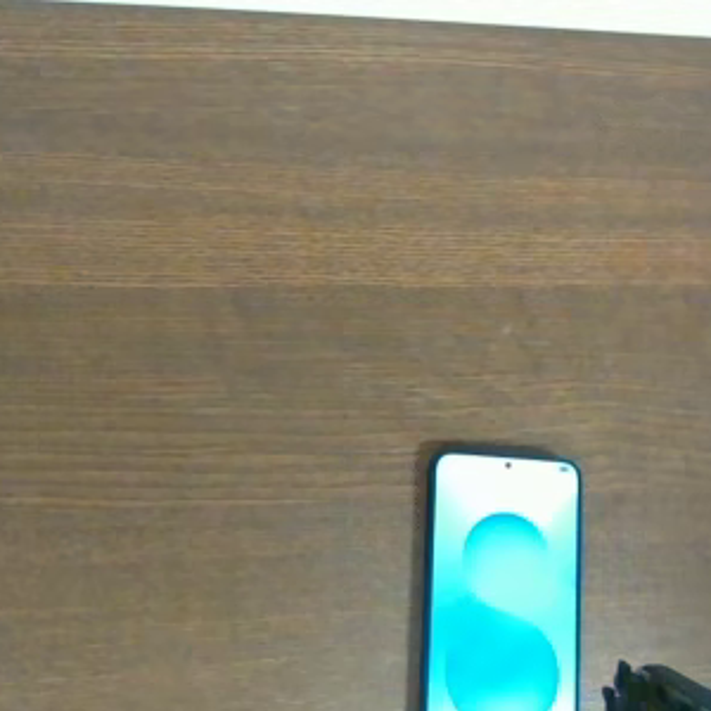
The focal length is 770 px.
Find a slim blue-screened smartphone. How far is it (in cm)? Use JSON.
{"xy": [501, 494], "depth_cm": 37.1}
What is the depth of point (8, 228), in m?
0.366
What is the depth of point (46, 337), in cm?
36.1
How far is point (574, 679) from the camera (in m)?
0.363
